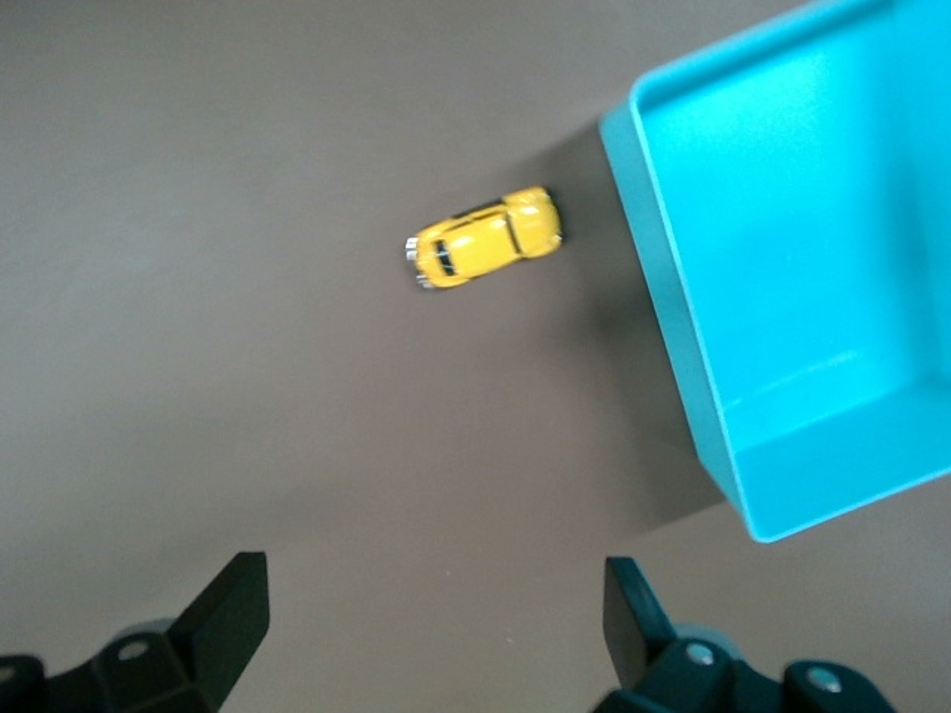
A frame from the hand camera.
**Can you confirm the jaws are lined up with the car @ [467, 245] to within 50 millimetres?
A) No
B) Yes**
A) No

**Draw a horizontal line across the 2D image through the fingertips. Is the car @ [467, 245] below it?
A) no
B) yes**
A) no

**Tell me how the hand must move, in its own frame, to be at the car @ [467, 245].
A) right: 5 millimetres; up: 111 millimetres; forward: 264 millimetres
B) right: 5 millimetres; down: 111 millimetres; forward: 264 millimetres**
A) right: 5 millimetres; up: 111 millimetres; forward: 264 millimetres

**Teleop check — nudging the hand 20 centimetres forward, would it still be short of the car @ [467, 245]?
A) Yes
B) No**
A) Yes

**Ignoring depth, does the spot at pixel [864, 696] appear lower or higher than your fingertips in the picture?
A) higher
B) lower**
B) lower

